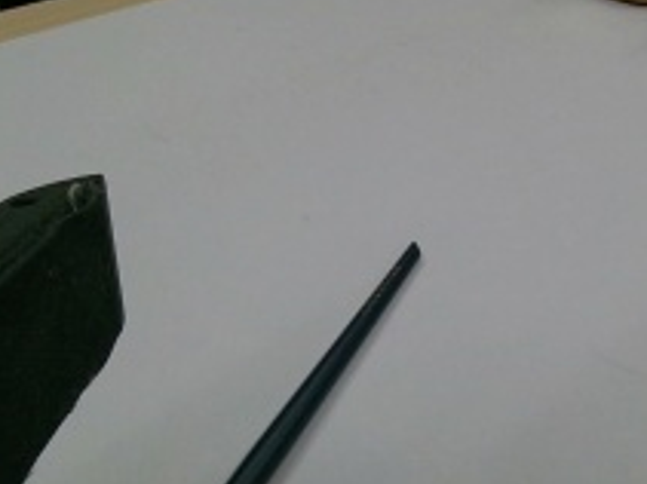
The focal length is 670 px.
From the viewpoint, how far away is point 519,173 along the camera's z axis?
0.832ft

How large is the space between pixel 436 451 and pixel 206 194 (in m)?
0.133

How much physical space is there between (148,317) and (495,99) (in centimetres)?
17.9

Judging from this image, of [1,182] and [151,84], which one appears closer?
[1,182]

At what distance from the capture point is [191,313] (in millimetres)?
211

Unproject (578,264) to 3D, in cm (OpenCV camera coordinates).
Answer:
(8.4, 0.8, 21.4)

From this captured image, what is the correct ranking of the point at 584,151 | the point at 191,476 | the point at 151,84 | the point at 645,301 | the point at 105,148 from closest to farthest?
the point at 191,476, the point at 645,301, the point at 584,151, the point at 105,148, the point at 151,84

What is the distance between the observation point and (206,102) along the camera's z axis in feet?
1.012

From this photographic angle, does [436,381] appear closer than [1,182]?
Yes

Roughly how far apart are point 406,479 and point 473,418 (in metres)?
0.025

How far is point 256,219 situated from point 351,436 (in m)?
0.095

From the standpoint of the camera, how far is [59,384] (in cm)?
8.3

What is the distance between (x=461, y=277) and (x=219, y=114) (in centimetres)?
14.2

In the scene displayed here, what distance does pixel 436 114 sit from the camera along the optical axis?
0.289 metres

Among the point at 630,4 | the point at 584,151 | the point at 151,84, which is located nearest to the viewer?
the point at 584,151

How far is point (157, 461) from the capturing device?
0.175 meters

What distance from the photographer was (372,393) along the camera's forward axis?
0.184 metres

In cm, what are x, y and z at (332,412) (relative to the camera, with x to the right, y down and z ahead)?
(0.3, 4.5, 18.1)

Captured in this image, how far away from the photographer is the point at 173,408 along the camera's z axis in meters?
0.186

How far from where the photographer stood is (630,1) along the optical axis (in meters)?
0.365

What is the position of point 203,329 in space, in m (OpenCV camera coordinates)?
(-0.035, 0.026, 0.207)

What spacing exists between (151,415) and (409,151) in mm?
142

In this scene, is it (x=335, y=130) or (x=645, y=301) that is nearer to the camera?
(x=645, y=301)
